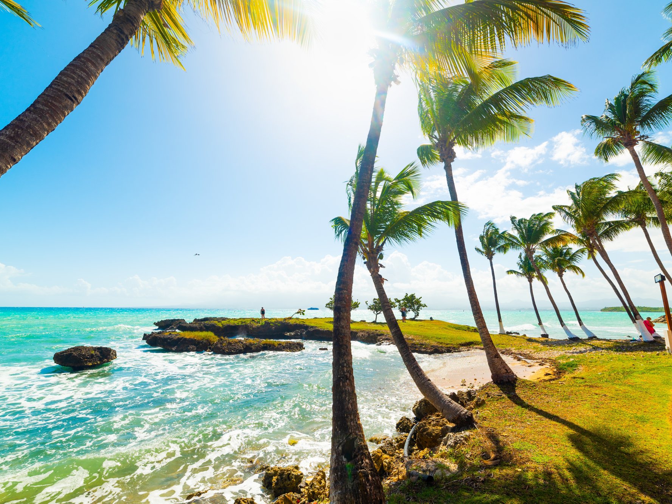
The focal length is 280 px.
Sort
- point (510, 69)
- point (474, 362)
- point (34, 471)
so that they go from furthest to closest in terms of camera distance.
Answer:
point (474, 362), point (510, 69), point (34, 471)

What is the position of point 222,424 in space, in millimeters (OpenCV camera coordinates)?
(-3989, 6202, 10257)

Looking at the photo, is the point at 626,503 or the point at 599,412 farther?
the point at 599,412

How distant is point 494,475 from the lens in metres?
4.14

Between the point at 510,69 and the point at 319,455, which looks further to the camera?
the point at 510,69

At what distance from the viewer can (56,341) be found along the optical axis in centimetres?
3353

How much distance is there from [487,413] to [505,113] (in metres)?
9.55

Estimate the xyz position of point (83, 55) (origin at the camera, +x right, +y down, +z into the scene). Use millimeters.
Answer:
(-3405, -2656, 3986)

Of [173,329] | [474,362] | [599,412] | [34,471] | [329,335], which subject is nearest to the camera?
[599,412]

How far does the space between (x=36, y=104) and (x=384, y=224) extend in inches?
330

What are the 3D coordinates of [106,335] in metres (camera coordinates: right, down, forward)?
(-32.20, 11.81, 41.34)

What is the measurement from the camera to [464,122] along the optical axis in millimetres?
10201

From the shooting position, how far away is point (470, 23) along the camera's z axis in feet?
20.6

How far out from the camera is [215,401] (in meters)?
12.9

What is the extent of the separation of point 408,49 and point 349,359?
7.31 metres

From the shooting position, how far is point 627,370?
9.52 m

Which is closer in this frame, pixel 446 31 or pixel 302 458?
pixel 446 31

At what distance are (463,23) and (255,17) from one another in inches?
181

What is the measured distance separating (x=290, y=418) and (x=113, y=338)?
125ft

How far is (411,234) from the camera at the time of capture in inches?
386

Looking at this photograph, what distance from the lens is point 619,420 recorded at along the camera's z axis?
18.5ft

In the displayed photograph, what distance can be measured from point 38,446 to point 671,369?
2052cm

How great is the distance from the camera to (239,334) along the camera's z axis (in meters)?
38.1
